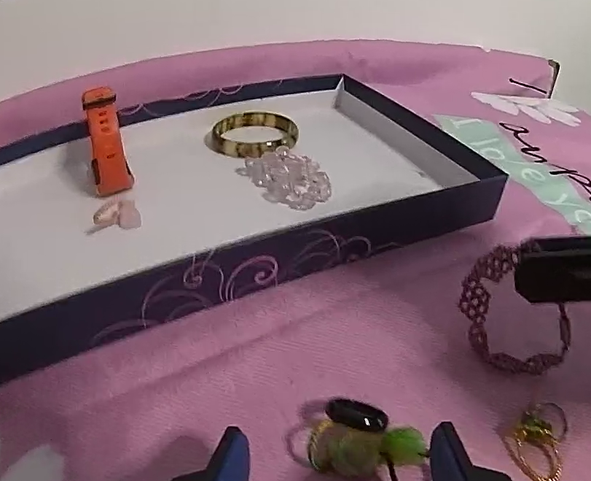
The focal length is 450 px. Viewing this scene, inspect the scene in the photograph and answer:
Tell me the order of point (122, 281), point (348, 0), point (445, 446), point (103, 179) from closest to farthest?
1. point (445, 446)
2. point (122, 281)
3. point (103, 179)
4. point (348, 0)

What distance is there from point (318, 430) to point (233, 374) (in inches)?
1.67

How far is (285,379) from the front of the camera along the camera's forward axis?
0.161 meters

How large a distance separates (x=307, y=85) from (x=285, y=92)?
0.020 meters

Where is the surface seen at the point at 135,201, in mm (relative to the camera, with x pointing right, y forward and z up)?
(-94, 253, 26)

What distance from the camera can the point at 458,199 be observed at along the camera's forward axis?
0.745 feet

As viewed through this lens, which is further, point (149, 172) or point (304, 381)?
point (149, 172)

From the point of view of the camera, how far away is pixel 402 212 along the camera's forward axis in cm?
21.1

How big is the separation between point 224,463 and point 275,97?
0.999 ft

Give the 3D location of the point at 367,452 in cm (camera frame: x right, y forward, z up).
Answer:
(2.2, 12.7, -6.5)

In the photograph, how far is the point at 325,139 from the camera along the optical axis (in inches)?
12.78

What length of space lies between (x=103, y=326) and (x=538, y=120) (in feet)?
1.488

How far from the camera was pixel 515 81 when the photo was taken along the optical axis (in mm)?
543

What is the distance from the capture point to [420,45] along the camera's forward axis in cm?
48.1

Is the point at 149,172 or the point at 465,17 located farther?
the point at 465,17

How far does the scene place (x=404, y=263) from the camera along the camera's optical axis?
21.7 cm

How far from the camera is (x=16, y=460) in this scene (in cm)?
12.5

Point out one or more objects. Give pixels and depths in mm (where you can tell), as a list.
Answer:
- orange watch band (107, 153)
- clear bead bracelet (291, 180)
- bangle (254, 133)
- purple beaded bracelet (511, 317)
- pink ring (109, 215)
- dark blue tray (220, 288): 185 mm
